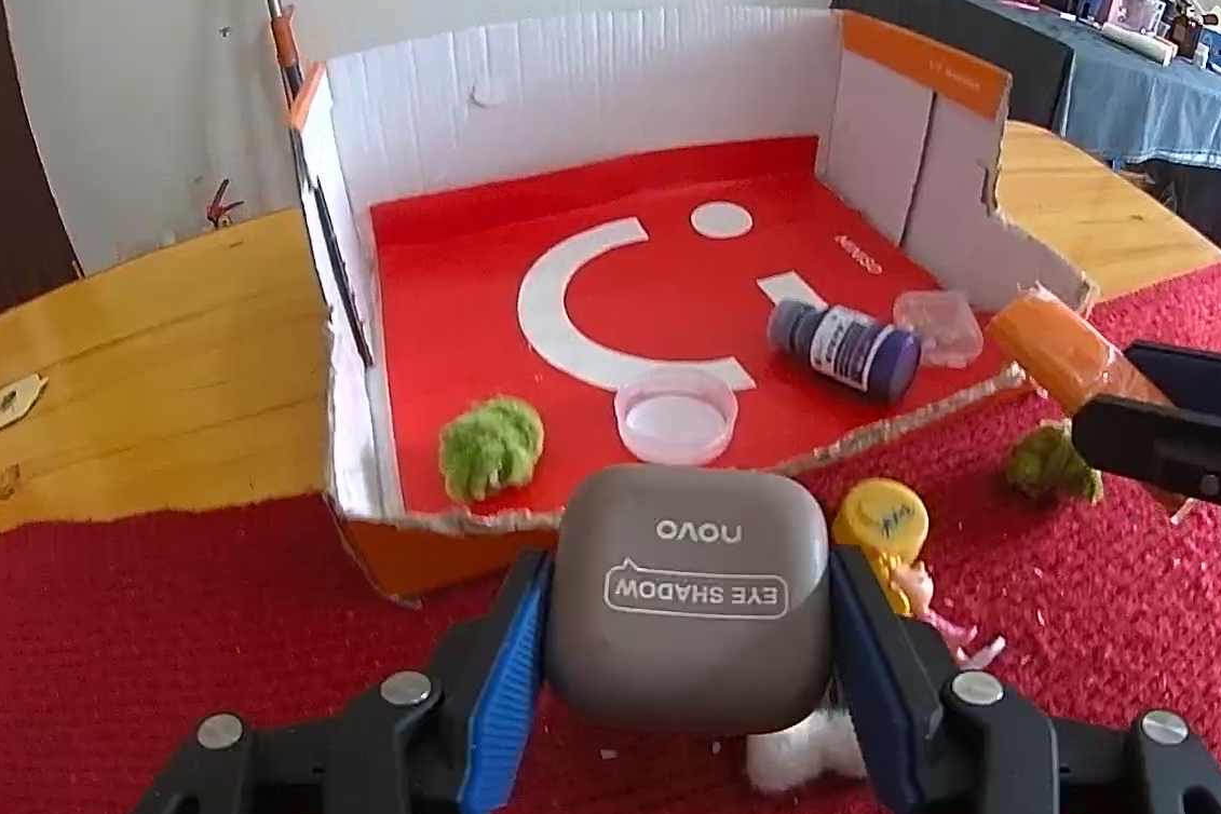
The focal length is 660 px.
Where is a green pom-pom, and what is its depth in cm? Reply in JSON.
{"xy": [490, 451], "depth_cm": 19.3}
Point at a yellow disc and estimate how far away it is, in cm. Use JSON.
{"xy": [881, 527], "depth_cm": 19.9}
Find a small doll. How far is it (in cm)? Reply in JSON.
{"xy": [917, 597], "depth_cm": 17.7}
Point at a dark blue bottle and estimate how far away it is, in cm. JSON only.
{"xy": [846, 349], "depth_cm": 23.9}
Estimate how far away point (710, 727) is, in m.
0.102
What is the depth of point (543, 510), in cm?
20.5
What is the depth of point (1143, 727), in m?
0.061
